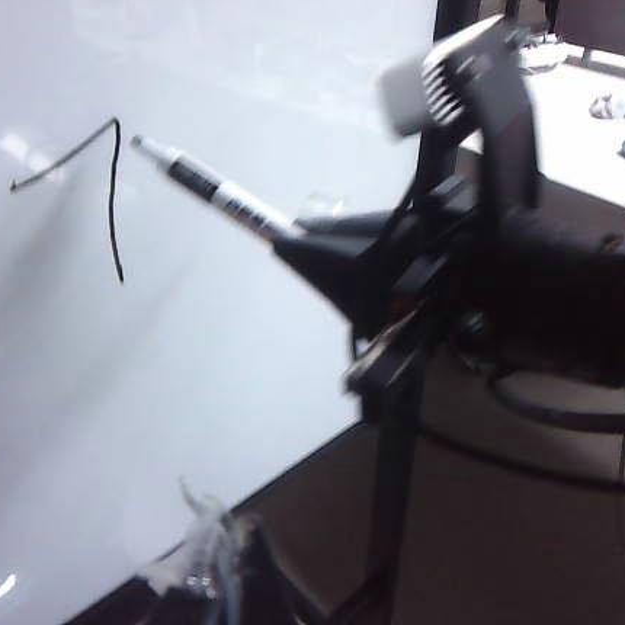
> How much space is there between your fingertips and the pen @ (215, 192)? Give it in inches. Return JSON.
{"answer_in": 9.5}
